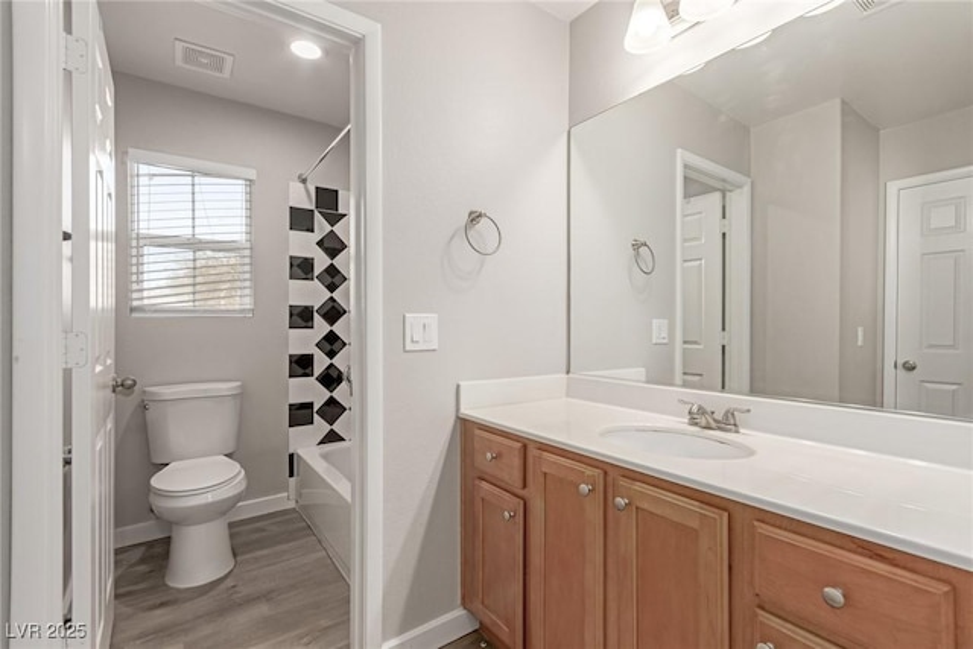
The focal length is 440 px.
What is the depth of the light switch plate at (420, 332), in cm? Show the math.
Opposite edges: (420, 313), (420, 351)
Real size ≈ 13.6 cm
Size in pixels = 351 - 313 = 38 px
Distance from the camera = focal length * real size / size in pixels = 440 * 13.6 / 38 = 157.5 cm
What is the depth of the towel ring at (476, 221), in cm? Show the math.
Opposite edges: (483, 211), (483, 256)
Real size ≈ 17.6 cm
Size in pixels = 256 - 211 = 45 px
Distance from the camera = focal length * real size / size in pixels = 440 * 17.6 / 45 = 172.1 cm
